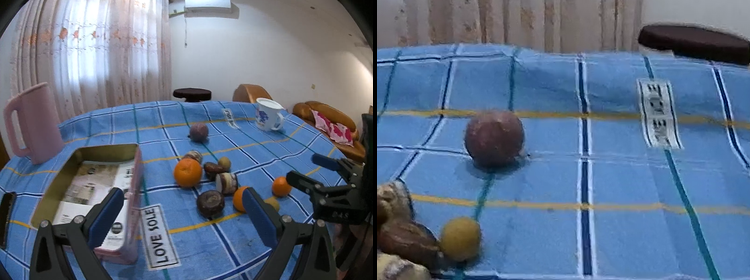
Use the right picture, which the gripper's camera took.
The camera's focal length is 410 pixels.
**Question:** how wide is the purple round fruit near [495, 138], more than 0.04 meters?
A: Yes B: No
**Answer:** A

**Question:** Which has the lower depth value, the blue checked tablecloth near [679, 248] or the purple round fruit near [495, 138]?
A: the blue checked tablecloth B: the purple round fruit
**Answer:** A

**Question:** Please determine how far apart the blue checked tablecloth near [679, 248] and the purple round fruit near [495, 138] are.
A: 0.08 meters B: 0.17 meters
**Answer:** B

